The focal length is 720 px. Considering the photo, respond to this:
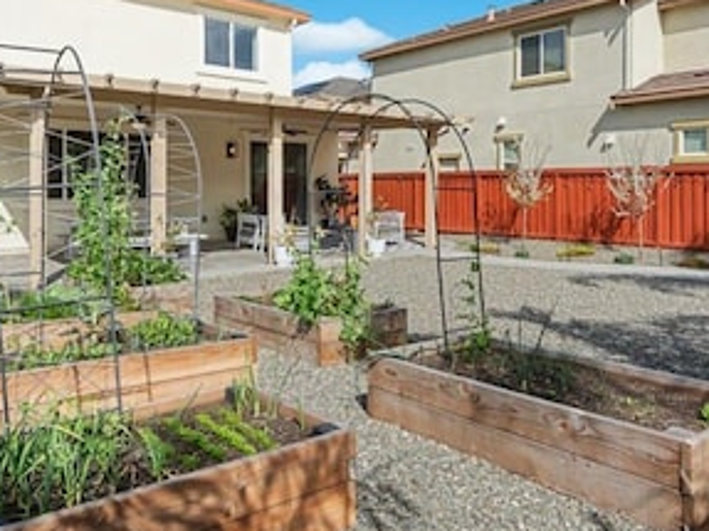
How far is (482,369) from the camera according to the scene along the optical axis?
465 centimetres

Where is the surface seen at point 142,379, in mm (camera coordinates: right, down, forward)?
(-1319, 697, 4692)

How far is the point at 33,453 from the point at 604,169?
44.7 feet

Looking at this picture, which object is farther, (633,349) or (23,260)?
(23,260)

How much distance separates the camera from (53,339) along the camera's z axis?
5.47 meters

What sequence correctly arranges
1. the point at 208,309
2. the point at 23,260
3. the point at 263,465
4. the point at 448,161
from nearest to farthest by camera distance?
the point at 263,465
the point at 208,309
the point at 23,260
the point at 448,161

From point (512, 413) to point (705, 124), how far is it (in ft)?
44.0

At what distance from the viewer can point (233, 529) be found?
2.91m

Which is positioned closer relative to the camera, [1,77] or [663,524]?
[663,524]

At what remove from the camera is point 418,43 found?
68.6 feet

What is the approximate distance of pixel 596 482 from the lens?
3429mm

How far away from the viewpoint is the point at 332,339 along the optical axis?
6107 mm

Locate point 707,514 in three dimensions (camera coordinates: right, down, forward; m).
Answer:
(1.55, 1.08, 3.15)

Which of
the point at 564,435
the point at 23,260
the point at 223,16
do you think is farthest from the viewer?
the point at 223,16

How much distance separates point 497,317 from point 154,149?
228 inches

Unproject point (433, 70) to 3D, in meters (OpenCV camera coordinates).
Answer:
(2.40, -5.84, 20.85)

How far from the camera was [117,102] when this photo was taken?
38.0 ft

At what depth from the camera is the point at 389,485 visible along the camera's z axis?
3743mm

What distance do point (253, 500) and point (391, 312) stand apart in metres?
3.76

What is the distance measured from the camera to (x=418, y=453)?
4.16 meters

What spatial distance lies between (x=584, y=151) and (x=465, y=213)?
10.7 feet

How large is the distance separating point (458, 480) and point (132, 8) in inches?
520

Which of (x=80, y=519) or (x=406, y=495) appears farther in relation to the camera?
(x=406, y=495)
